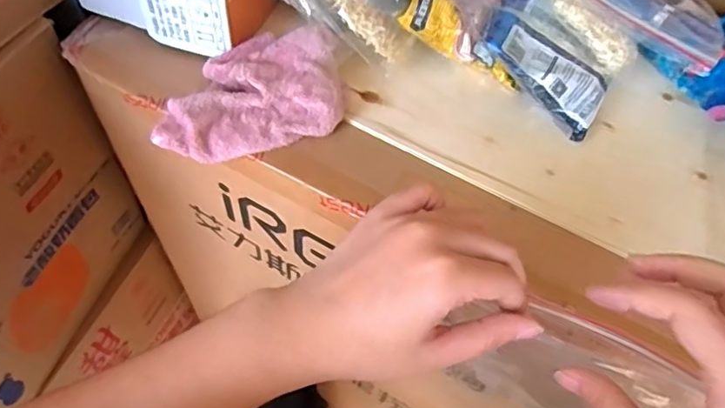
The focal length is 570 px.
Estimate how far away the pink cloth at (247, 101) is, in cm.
50.3
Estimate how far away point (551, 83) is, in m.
0.49
